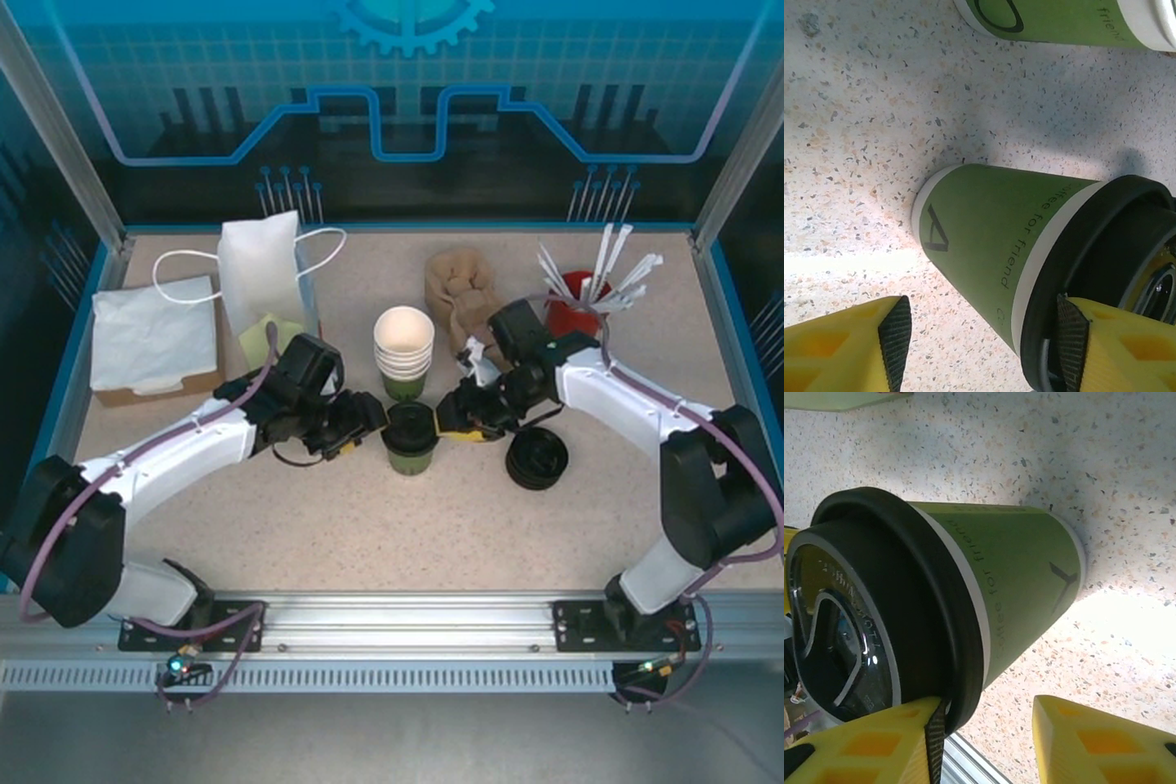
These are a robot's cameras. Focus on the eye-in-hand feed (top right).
How do the takeout coffee located at (996, 237) and point (874, 150) compare, which is closer to the camera?
The takeout coffee located at (996, 237)

Farther one, point (1160, 134) or point (964, 108)?
Point (1160, 134)

How much more depth does point (1023, 51) have than point (1168, 317), in millimeters? Roughly is fine.
72 mm

Find the distance between point (977, 216) and the camera. (Unit: millimeters) Roughly is fine.
133 mm

